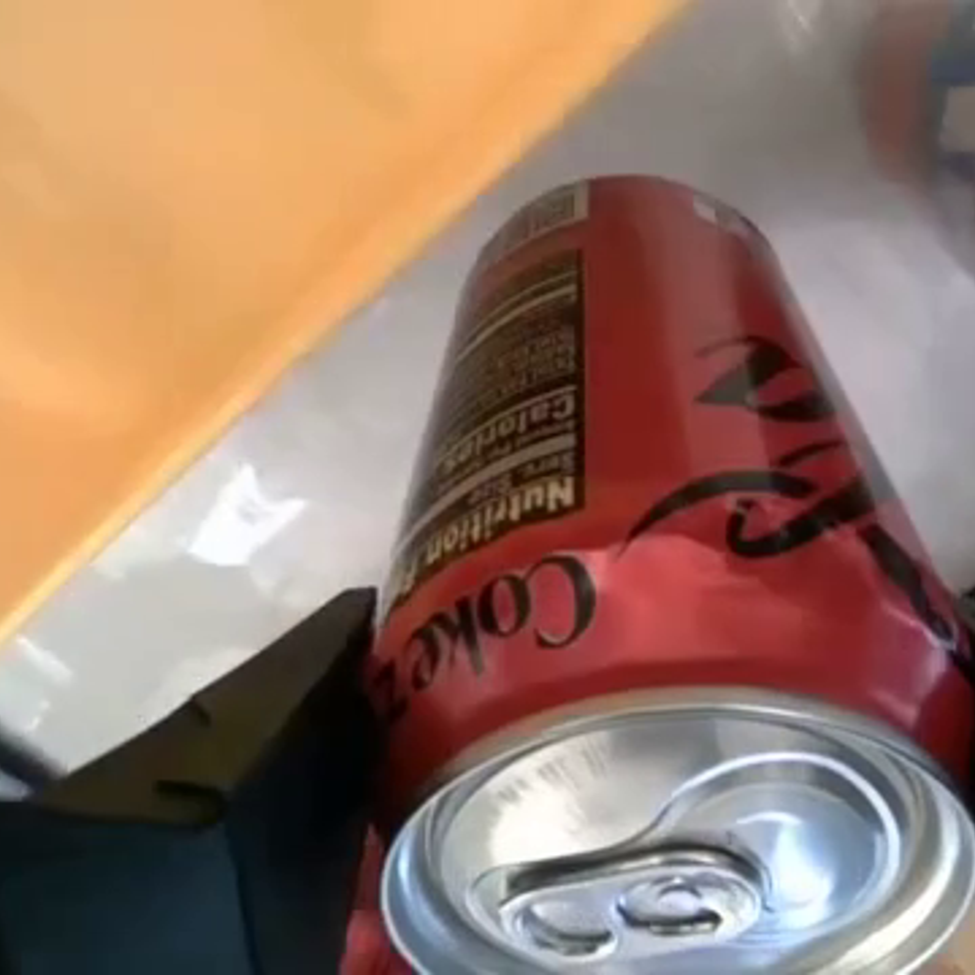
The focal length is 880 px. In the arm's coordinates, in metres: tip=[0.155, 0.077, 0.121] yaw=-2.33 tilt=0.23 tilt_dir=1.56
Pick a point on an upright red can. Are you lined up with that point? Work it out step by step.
Upright red can: pixel (662, 708)
Going straight down, the gripper lands at: (691, 642)
Error right in the picture ≈ -0.001 m
Error up in the picture ≈ 0.021 m (measured parallel to the ground, though from here the point appears below the landing spot)
Picture right, in the arm's axes = (cos(yaw), sin(yaw)) = (cos(-2.33), sin(-2.33)) = (-0.688, -0.725)
Picture up, in the arm's axes = (-sin(yaw), cos(yaw)) = (0.725, -0.688)
Move = error right × picture right + error up × picture up = -0.001 × (-0.688, -0.725) + 0.021 × (0.725, -0.688) = (0.016, -0.014) m
Goal = tip + move = (0.155, 0.077) + (0.016, -0.014) = (0.171, 0.063) m
Length of the move = √(0.016² + (-0.014)²) = 0.021 m
Lined up (within 0.02 m)? 0.021 ≥ 0.02, so no
